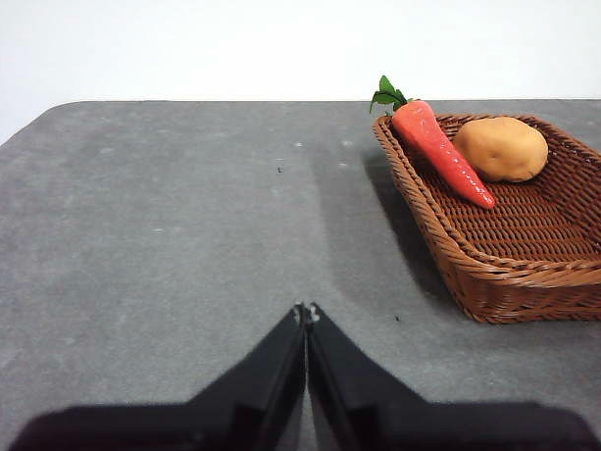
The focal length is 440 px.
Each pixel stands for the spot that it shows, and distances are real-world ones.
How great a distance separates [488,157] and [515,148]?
24mm

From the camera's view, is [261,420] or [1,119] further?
[1,119]

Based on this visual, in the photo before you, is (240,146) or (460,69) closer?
(240,146)

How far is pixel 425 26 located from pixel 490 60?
13.0 cm

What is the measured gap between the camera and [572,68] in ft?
2.510

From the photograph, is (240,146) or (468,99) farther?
(468,99)

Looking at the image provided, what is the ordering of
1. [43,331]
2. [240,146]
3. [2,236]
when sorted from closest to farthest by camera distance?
[43,331]
[2,236]
[240,146]

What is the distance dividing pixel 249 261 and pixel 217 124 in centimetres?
33.6

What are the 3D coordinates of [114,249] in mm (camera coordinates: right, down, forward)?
(-152, 20, 366)

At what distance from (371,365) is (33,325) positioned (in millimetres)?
277

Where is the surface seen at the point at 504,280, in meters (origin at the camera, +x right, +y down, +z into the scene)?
(0.114, 0.031, 0.248)

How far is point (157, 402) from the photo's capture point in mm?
246

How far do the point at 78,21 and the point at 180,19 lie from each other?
0.481ft

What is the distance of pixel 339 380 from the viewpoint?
0.086m

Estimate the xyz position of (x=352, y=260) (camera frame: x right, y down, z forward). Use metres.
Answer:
(0.042, 0.028, 0.361)

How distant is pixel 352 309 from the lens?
0.312 meters

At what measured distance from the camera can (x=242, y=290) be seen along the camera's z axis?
327mm

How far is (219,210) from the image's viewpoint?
0.424 m

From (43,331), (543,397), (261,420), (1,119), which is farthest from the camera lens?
(1,119)

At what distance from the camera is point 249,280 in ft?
1.102

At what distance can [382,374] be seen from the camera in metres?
0.089

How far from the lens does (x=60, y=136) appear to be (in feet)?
1.895

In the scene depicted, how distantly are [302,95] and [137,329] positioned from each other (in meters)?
0.543
